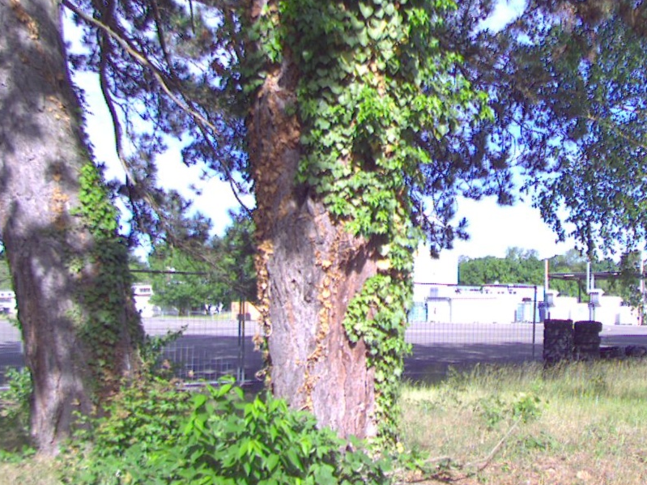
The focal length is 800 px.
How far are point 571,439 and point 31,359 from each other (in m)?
4.40

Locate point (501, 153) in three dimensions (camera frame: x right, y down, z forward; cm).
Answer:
(246, -117, 1106)

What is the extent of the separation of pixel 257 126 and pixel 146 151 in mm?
6382

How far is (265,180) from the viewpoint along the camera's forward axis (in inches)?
196

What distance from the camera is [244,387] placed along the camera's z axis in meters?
4.23

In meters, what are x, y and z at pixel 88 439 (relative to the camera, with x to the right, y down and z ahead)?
(-1.36, 1.11, 4.73)

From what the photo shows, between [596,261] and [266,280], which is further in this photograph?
[596,261]

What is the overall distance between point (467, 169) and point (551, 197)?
159cm

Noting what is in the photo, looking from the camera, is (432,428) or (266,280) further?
(432,428)

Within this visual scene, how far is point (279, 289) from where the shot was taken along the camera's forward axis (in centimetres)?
473

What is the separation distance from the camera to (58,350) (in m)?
5.83

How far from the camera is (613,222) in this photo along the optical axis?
13.3m

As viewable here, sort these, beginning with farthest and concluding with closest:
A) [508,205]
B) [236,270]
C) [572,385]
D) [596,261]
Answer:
[596,261] → [508,205] → [572,385] → [236,270]

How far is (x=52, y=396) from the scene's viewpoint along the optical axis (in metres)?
5.83

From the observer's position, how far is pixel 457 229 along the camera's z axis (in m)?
13.4

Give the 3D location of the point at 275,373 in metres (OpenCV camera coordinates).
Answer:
(-0.28, 0.75, 4.78)

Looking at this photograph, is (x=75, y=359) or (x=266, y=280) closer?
(x=266, y=280)

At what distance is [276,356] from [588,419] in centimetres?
440

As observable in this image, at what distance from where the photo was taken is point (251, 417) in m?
3.95

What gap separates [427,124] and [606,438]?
12.8 feet

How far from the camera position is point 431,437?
245 inches

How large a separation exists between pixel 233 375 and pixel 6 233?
266 cm

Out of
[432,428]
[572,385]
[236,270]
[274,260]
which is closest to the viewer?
[274,260]
